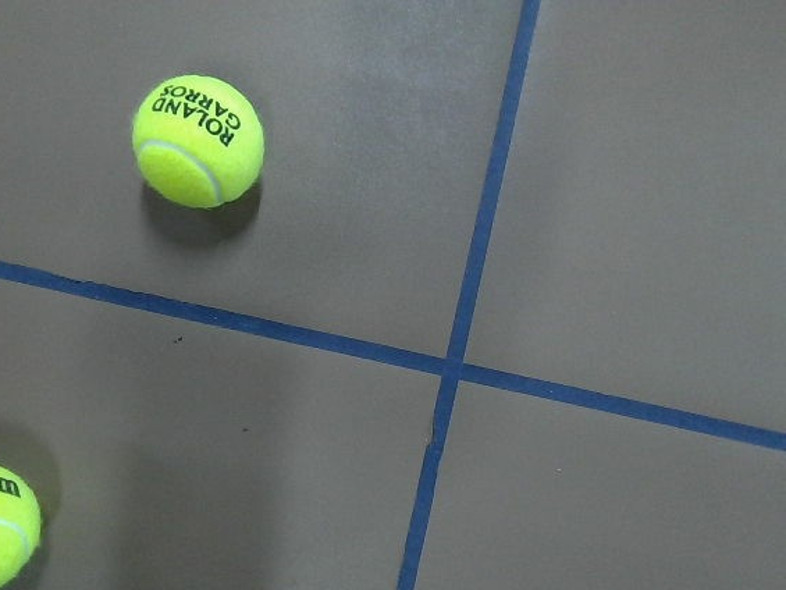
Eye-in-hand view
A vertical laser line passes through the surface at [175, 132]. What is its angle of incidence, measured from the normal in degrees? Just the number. 12
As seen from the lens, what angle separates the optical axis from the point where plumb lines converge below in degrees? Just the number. 7
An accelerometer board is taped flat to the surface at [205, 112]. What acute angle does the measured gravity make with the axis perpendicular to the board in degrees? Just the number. 17
